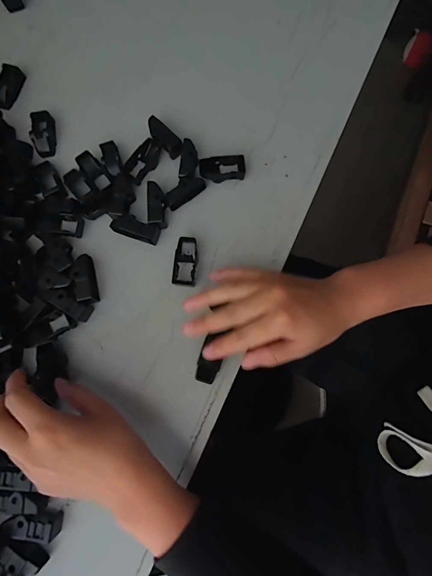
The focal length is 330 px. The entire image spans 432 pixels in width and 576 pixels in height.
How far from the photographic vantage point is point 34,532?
286 mm

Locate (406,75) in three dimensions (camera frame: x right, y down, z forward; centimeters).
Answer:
(57.9, -64.3, 99.7)

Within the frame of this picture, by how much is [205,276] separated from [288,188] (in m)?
0.135

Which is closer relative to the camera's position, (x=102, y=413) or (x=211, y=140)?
(x=102, y=413)

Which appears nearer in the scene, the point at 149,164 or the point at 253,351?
the point at 253,351

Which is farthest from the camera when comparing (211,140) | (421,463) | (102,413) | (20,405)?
(211,140)

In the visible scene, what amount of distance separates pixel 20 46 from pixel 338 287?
0.484m

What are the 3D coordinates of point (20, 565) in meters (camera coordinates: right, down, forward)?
(-0.170, 0.242, 0.286)

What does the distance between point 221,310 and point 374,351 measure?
0.861ft

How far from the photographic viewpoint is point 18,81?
39.9 cm

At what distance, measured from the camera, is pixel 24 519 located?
0.288m

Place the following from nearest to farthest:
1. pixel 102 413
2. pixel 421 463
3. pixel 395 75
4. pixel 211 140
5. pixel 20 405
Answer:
1. pixel 20 405
2. pixel 102 413
3. pixel 421 463
4. pixel 211 140
5. pixel 395 75

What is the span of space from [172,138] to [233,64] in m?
0.131

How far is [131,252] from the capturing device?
14.13 inches

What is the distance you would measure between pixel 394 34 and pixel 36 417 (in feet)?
4.450

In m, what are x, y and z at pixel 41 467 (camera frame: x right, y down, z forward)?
(-0.128, 0.132, 0.242)

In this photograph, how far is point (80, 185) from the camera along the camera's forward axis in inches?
14.50

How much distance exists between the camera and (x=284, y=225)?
13.93 inches

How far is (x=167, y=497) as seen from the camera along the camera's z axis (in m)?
0.258

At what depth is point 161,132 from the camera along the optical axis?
0.362 m

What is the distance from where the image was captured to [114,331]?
13.48 inches

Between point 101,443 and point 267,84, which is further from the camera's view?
point 267,84

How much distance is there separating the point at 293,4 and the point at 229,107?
176mm
